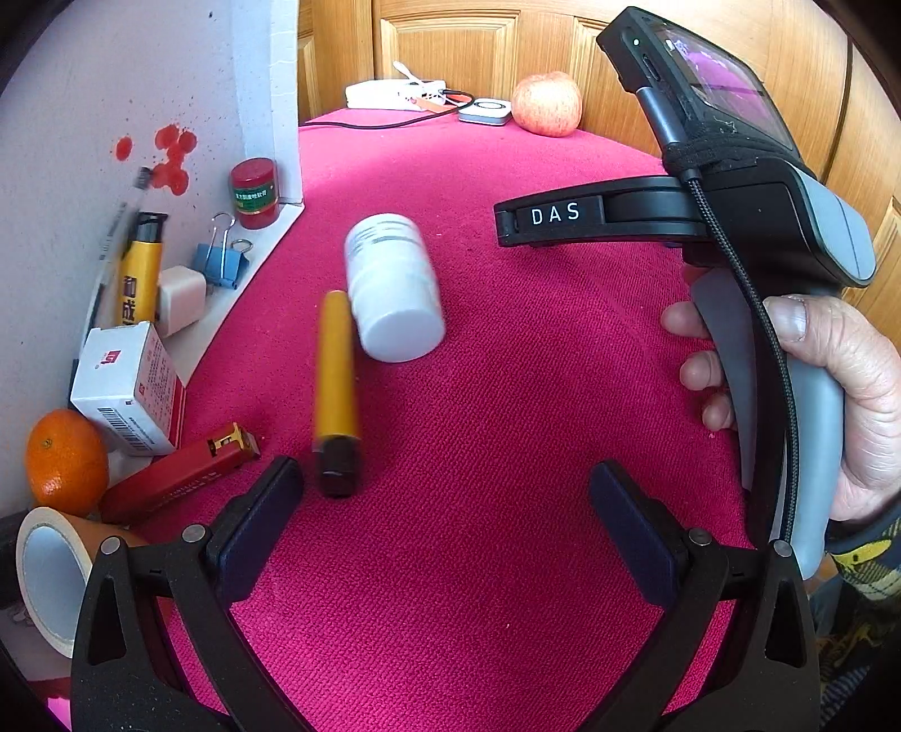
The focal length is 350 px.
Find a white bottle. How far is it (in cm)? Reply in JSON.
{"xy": [392, 288], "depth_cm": 12.1}
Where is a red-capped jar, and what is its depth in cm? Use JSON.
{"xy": [254, 184], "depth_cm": 16.3}
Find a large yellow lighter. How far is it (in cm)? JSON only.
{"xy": [336, 433], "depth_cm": 10.5}
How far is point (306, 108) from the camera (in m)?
0.510
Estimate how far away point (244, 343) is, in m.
0.147
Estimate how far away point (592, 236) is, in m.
0.105
